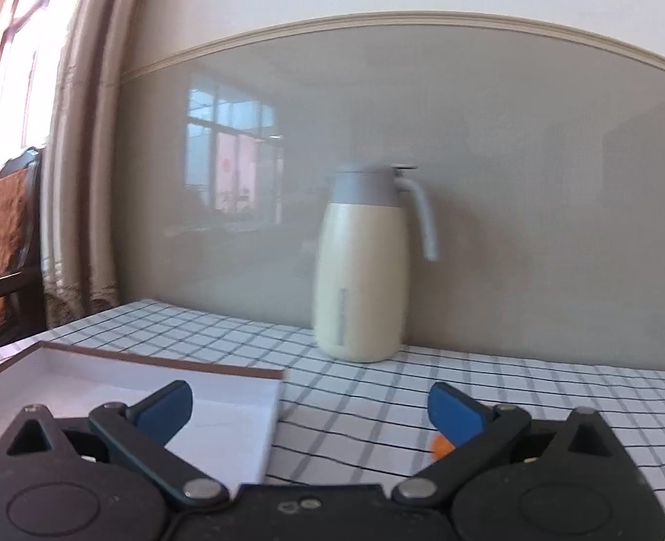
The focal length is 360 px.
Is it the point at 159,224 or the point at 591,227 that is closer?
the point at 591,227

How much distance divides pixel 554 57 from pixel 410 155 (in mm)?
326

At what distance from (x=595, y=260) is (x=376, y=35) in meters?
0.526

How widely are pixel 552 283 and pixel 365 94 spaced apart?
43.5 cm

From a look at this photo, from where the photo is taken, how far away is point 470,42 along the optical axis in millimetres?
497

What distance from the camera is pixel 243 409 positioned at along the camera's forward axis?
1.178ft

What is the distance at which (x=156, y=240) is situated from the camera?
74.5cm

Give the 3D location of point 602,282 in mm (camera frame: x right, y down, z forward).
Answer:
(446, 9, 482)

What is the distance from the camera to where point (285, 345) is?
1.823 feet

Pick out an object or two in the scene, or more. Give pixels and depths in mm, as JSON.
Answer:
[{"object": "desk", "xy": [492, 386], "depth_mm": 439}]

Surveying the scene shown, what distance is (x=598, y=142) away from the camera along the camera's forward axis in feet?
1.491

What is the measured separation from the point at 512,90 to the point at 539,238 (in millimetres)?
244

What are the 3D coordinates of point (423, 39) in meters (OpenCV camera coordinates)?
(0.159, -0.397, 0.522)

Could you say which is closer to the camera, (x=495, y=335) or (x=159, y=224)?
(x=495, y=335)

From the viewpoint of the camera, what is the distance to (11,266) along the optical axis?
0.689 meters

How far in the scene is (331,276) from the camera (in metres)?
0.502

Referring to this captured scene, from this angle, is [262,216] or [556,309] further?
[262,216]

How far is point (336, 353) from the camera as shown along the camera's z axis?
507mm
